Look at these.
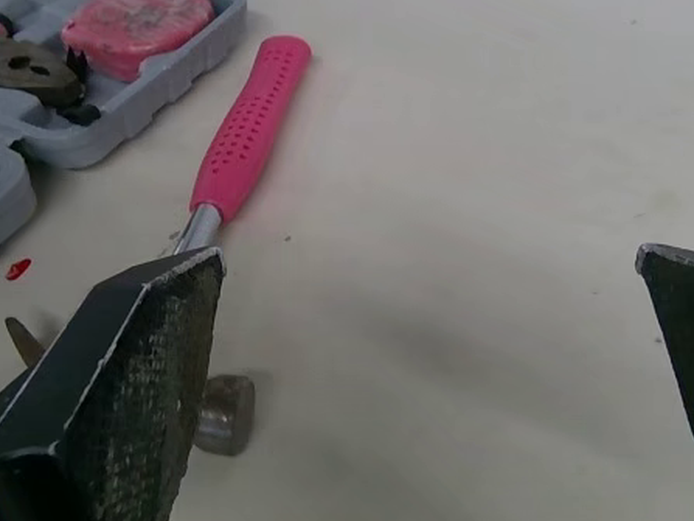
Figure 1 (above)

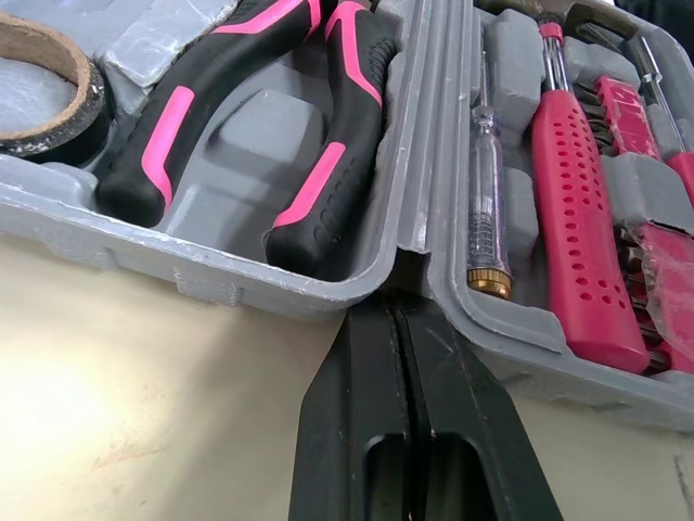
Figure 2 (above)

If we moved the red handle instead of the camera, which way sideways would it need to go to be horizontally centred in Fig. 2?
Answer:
Left
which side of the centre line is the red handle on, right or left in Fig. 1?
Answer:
Left
